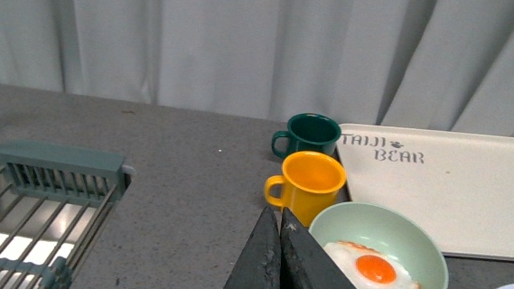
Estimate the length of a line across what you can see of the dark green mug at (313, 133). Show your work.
Actual size: about 9.4 cm
Endpoints: (273, 137), (340, 132)
Size in pixels = sqrt((340 - 273)^2 + (137 - 132)^2) = 67 px
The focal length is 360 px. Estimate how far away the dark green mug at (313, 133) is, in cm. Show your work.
Distance from the camera = focal length * actual size / size in pixels = 360 * 9.4 / 67 = 50.5 cm
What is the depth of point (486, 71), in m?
0.555
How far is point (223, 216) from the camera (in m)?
0.457
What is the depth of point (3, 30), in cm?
62.0
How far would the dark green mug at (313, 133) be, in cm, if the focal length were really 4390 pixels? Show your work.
Distance from the camera = focal length * actual size / size in pixels = 4390 * 9.4 / 67 = 615.9 cm
